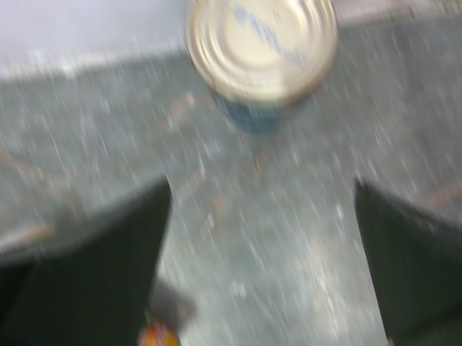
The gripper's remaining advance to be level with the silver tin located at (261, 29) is 8 cm.
